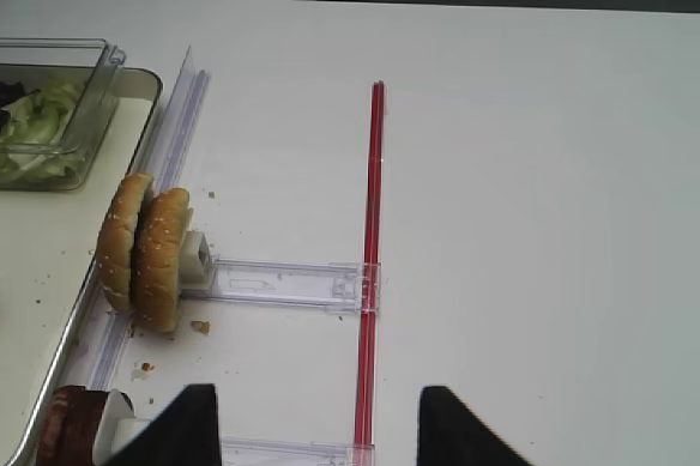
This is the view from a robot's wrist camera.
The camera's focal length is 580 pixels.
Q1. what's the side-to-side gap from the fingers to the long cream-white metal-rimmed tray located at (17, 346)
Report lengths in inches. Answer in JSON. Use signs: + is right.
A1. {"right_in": -7.6}

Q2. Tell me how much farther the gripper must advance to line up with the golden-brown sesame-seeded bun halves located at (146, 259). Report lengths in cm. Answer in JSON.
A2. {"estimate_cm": 21.5}

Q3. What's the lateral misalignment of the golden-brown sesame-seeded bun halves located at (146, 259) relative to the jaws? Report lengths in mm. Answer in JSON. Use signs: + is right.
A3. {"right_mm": -97}

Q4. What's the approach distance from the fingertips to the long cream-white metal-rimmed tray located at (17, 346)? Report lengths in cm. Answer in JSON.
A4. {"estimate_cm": 23.7}

